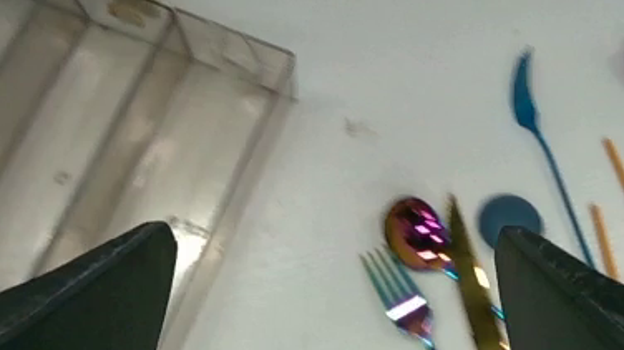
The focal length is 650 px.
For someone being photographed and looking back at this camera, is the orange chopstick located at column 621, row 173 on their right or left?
left
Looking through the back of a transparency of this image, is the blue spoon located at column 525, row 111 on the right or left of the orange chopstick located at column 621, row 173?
right
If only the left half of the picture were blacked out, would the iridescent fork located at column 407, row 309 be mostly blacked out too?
no
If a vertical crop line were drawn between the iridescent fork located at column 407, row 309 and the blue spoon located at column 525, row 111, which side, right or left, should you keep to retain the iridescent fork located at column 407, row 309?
left
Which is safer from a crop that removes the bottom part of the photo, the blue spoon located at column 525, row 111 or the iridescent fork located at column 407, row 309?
the blue spoon
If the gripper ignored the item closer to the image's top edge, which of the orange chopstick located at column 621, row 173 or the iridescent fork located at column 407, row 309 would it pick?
the iridescent fork
